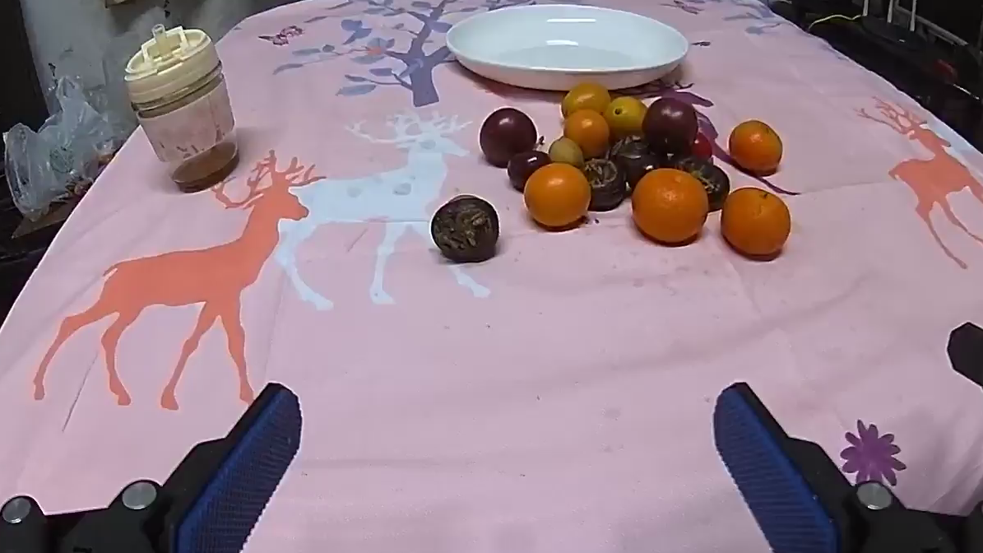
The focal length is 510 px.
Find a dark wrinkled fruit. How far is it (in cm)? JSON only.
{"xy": [464, 229], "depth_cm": 27.2}
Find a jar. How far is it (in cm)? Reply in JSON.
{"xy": [176, 80], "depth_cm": 30.3}
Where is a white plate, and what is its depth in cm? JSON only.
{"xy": [537, 47], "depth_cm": 54.2}
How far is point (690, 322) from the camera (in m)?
0.241
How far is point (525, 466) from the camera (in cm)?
18.5
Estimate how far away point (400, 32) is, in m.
0.609
